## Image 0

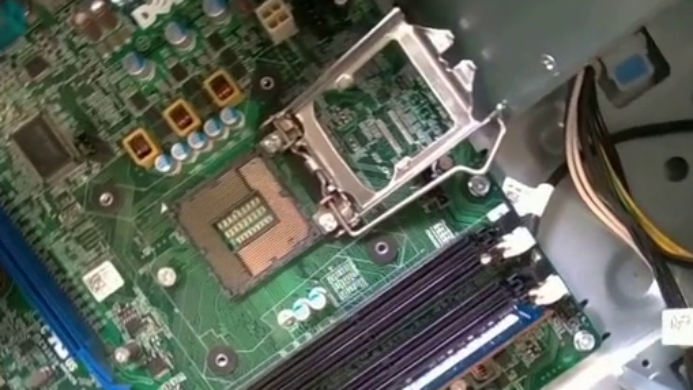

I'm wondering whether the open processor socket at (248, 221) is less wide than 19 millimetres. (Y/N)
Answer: N
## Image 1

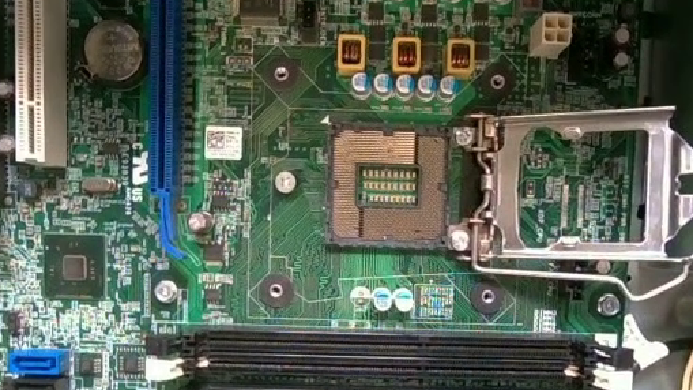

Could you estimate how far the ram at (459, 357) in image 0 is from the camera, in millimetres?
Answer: 187
